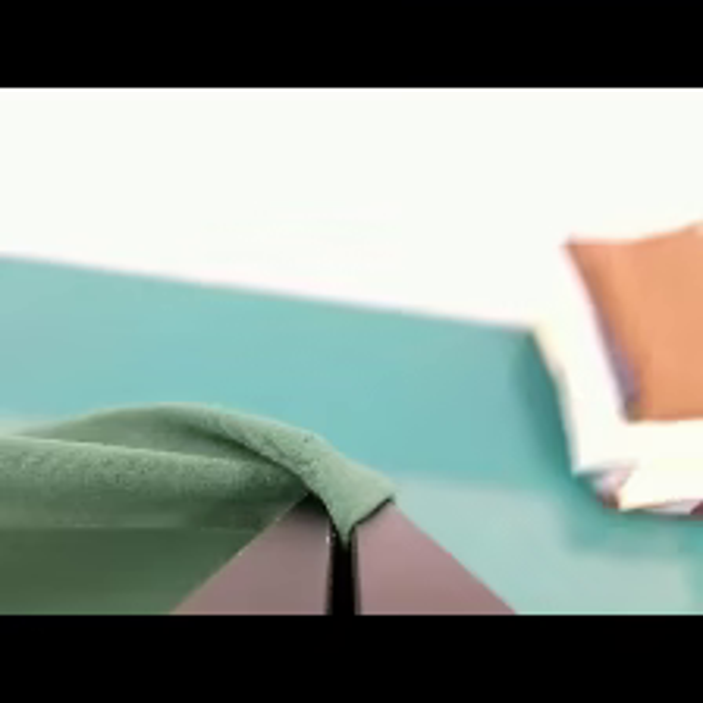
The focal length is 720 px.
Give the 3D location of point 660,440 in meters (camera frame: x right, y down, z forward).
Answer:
(0.134, 0.019, 0.272)

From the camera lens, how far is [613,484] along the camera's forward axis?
0.294 m

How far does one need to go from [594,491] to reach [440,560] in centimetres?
20.7

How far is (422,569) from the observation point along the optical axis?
0.119 metres

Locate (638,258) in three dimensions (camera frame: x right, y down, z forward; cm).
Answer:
(13.4, -5.3, 29.1)

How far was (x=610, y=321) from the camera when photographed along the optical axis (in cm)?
28.0

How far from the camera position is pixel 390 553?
12.7 centimetres

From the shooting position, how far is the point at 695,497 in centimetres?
28.7

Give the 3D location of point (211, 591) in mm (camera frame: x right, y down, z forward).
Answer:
(-14, 31, 111)

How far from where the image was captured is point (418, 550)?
12.8 centimetres

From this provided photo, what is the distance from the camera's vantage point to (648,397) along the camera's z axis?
261mm

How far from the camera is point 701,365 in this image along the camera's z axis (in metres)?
0.260

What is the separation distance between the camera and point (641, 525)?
29.9cm
